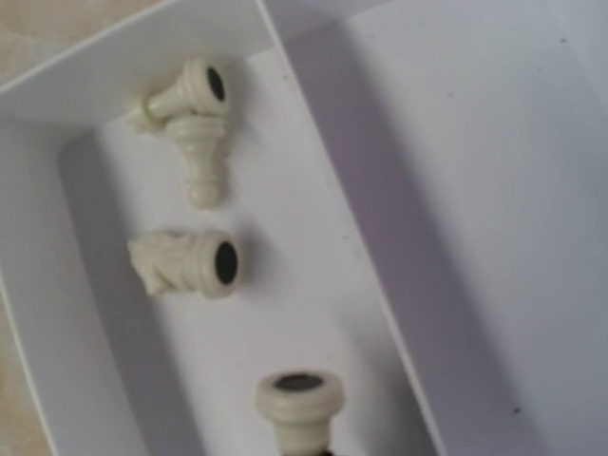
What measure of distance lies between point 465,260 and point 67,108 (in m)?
0.116

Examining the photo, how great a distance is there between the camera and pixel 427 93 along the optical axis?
0.422ft

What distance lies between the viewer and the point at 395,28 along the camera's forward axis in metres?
0.132

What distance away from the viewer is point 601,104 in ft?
0.397

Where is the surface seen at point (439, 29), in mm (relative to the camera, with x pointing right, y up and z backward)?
(40, 57, -130)

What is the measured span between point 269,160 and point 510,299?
75mm

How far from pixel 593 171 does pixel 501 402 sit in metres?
0.067

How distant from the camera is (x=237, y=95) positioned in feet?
0.447

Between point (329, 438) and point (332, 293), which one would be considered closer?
point (329, 438)

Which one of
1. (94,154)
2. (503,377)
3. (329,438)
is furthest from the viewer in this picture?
(94,154)

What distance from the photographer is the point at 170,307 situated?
131mm

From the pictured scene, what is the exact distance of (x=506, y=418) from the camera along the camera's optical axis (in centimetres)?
11.6

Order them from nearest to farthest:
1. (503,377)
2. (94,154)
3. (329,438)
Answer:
(329,438), (503,377), (94,154)

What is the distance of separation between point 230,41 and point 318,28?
2.7 cm

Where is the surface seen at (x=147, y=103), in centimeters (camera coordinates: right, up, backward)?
(-4.3, 3.5, -13.2)

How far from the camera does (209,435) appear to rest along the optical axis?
127 millimetres

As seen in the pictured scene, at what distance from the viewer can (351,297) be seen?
0.125 metres

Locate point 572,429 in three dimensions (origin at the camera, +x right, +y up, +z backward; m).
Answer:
(0.073, -0.054, -0.113)

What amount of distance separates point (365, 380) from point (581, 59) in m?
0.108

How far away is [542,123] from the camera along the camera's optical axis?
0.123 metres

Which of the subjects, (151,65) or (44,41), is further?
(44,41)

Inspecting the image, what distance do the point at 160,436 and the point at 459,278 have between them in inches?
3.65
